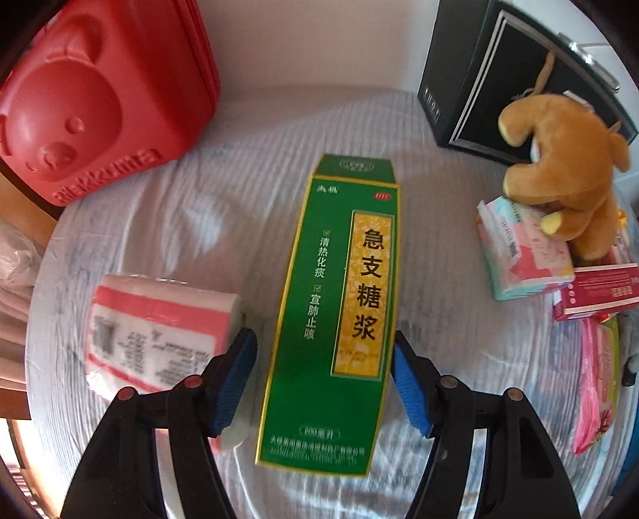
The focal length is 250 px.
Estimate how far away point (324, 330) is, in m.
0.111
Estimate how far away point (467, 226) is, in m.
0.184
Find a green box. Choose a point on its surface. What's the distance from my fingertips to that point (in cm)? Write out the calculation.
Where the fingertips would meet: pixel (318, 334), depth ≈ 13.1 cm
Green box: pixel (336, 321), depth ≈ 11.2 cm
Forward = object depth - fingertip depth = 11.2 - 13.1 = -1.9 cm
Right of the fingertips ≈ 0.8 cm
Down from the fingertips ≈ -1.1 cm
Total distance = sqrt(forward^2 + right^2 + down^2) = sqrt((-1.9)^2 + 0.8^2 + (-1.1)^2) = 2.3 cm
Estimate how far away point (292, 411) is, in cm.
9.9
